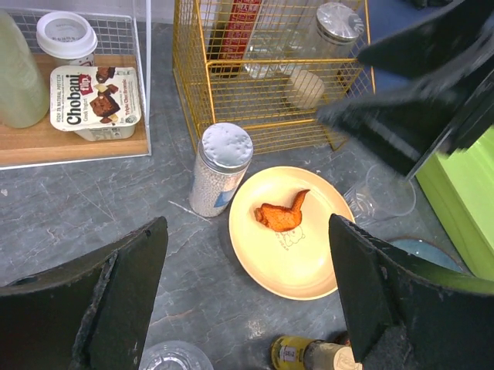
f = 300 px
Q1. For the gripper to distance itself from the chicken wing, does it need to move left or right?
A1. left

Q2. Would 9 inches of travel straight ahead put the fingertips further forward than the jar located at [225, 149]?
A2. yes

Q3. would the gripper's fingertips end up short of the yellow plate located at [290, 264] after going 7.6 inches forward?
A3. no

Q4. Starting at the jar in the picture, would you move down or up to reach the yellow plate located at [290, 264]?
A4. down

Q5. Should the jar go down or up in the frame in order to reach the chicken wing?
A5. down

